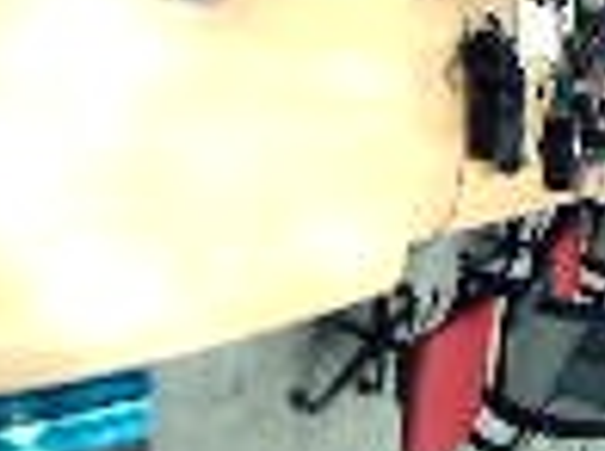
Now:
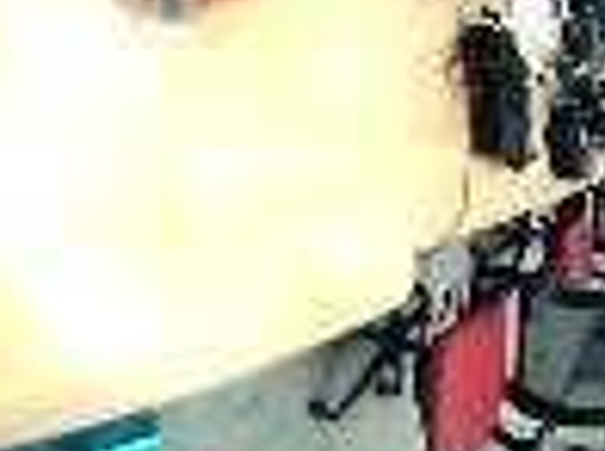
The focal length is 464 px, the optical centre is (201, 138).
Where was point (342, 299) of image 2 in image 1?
[335, 278]
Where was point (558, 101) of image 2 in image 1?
[555, 113]
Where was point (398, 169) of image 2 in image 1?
[394, 162]
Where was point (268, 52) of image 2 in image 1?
[279, 39]
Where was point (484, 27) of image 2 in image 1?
[487, 33]
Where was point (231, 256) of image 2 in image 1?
[231, 227]
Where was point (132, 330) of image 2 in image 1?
[134, 289]
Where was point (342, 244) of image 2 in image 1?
[336, 227]
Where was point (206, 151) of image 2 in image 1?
[216, 126]
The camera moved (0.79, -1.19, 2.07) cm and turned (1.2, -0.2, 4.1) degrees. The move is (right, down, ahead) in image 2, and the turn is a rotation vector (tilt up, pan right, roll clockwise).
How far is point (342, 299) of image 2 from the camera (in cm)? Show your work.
In image 1: (335, 278)
Lens distortion: too large to triangulate
Depth ≈ 40.6 cm
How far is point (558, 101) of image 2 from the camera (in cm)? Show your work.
In image 1: (555, 113)
Lens distortion: too large to triangulate
Depth ≈ 85.3 cm
